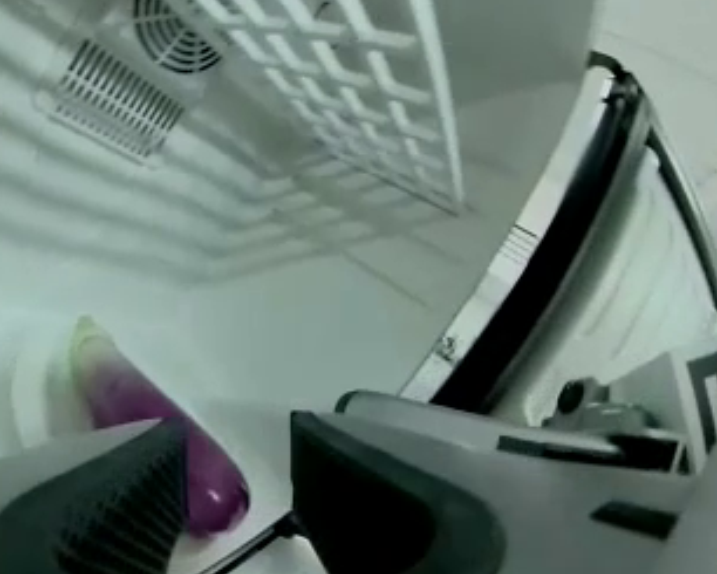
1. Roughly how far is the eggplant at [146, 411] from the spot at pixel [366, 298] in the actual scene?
Roughly 18.9 centimeters
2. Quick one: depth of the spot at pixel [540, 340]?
Roughly 27.3 centimeters
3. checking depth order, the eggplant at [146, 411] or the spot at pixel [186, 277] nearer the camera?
The eggplant at [146, 411]
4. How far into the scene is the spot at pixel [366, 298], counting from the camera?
Roughly 29.8 centimeters
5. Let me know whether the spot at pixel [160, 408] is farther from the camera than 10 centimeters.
Yes
